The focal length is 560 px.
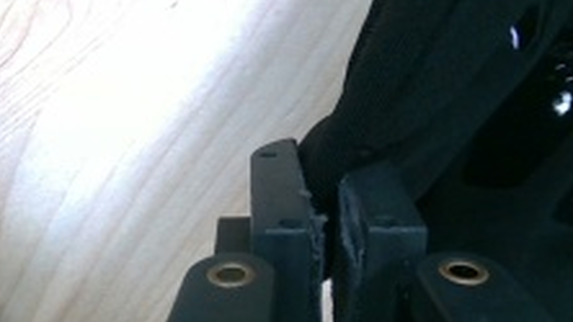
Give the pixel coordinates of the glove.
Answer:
(569, 109)

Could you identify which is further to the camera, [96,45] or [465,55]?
[96,45]

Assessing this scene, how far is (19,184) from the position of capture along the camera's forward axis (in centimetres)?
18.3

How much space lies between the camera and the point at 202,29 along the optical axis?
0.201m

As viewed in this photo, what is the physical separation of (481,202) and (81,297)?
0.419 feet

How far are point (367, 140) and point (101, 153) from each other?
0.374 feet

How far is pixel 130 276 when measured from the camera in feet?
0.580

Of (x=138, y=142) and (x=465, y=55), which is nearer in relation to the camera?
(x=465, y=55)

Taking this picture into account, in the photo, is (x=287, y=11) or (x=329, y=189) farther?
(x=287, y=11)

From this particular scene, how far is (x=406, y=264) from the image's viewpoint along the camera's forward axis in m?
0.084

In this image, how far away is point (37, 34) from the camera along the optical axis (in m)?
0.198

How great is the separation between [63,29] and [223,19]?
0.056 meters

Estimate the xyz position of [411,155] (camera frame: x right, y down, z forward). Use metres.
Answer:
(0.026, -0.001, 0.120)

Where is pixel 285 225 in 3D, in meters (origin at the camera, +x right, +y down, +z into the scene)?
(0.000, 0.010, 0.089)

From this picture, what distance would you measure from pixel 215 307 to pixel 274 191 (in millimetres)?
32

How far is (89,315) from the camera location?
0.173 metres

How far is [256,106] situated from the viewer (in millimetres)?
194

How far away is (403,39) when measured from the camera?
9.4 cm
